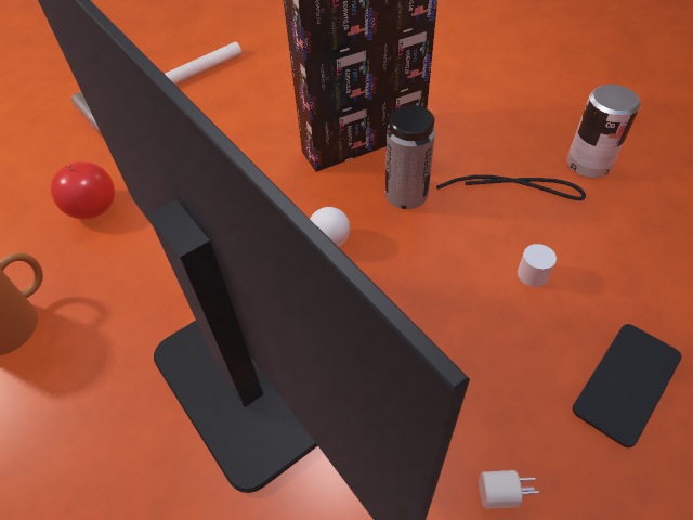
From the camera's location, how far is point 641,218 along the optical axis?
0.788 meters

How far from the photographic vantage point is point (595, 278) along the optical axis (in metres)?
0.728

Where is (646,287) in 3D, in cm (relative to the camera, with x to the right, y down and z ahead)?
(38.2, 3.5, 71.7)

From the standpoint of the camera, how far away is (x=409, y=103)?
852mm

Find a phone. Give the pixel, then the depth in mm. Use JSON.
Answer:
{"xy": [627, 385], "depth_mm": 628}

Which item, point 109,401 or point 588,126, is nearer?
point 109,401

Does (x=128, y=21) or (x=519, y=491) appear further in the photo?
(x=128, y=21)

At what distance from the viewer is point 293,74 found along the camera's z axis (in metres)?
0.777

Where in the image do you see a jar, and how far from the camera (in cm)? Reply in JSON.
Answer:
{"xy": [409, 156], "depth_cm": 72.7}

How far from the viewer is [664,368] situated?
639 millimetres

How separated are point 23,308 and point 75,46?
358 mm

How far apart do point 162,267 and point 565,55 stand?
2.631ft

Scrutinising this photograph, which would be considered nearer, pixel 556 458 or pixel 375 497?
pixel 375 497

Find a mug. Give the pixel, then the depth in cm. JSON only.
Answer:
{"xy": [16, 306], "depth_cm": 67.1}

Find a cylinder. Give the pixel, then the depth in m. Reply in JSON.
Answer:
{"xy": [536, 264], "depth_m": 0.697}

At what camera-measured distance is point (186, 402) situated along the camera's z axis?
63.1 cm

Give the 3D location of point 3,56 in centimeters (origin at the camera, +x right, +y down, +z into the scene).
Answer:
(-66.4, -39.3, 109.3)

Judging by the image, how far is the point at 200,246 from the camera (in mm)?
419

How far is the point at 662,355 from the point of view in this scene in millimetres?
649

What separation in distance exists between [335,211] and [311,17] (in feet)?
0.778

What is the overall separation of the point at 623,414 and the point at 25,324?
27.58 inches
